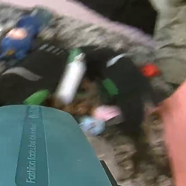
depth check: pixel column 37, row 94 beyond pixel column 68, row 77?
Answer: no
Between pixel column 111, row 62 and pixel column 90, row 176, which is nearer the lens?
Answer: pixel column 90, row 176
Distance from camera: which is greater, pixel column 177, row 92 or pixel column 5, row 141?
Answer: pixel column 177, row 92
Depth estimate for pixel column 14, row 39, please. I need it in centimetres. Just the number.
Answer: 31.6
